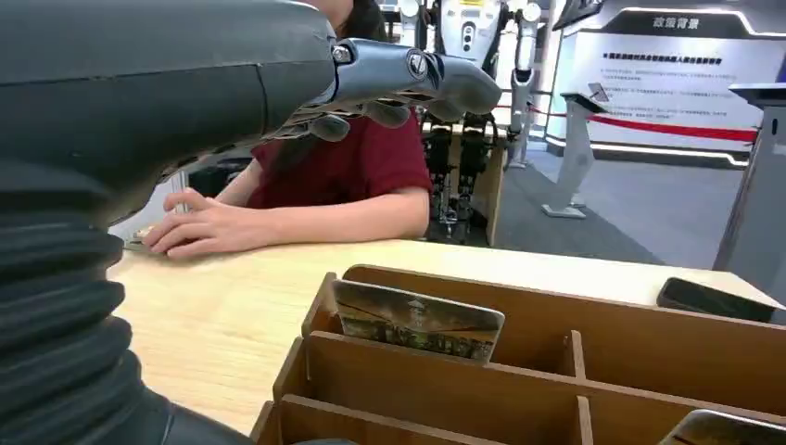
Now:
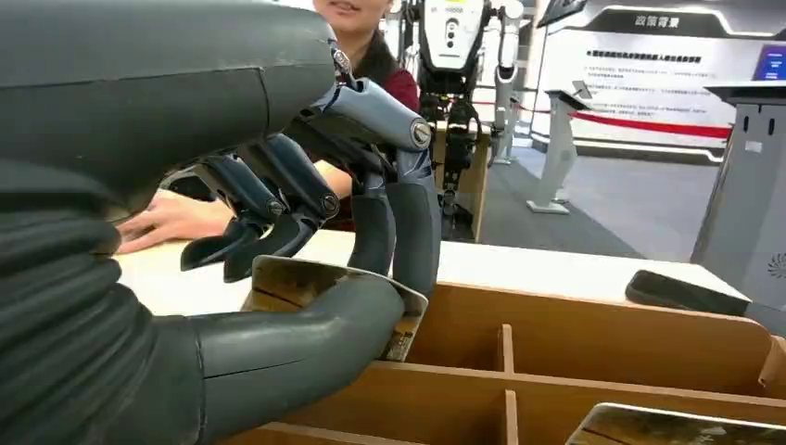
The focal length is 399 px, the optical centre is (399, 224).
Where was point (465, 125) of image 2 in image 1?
[481, 129]
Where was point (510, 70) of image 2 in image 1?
[526, 74]
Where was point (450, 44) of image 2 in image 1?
[466, 48]
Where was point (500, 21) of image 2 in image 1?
[517, 24]
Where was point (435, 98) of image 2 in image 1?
[450, 102]
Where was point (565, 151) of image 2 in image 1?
[582, 155]
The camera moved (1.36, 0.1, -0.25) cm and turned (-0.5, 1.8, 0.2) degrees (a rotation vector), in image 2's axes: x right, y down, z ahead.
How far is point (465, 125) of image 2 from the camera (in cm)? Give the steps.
Match in image 1: (481, 129)
Lens distortion: small
Corrected for the turn = (481, 129) rotated by (0.5, -1.8, -0.2) degrees = (468, 126)
Disparity in x = 468 - 465 = 3 px, too small to triangulate
Depth: about 205.9 cm
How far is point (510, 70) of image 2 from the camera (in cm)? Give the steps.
Match in image 1: (526, 74)
Lens distortion: small
Corrected for the turn = (526, 74) rotated by (0.5, -1.8, -0.2) degrees = (512, 71)
Disparity in x = 512 - 510 = 2 px, too small to triangulate
Depth: about 184.9 cm
